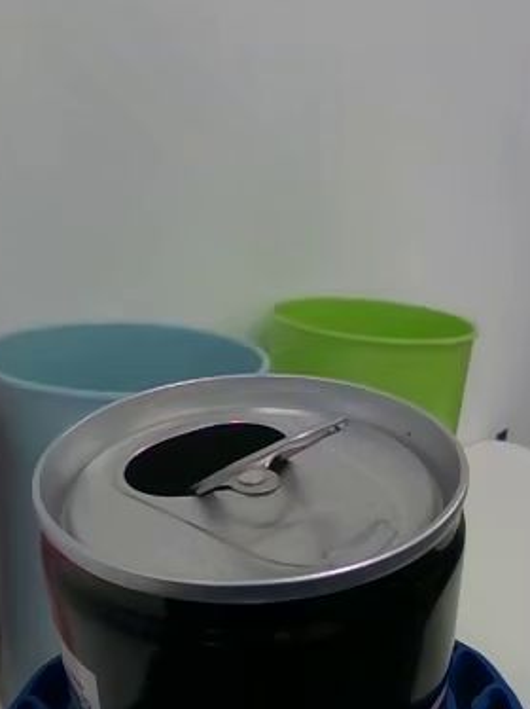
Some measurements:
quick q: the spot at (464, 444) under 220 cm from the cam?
yes
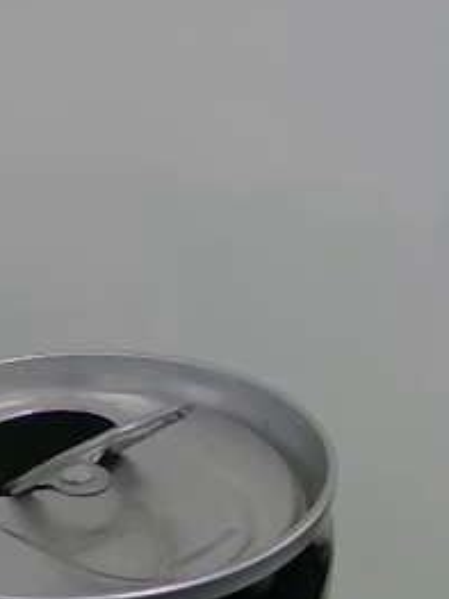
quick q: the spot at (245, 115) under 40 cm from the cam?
yes
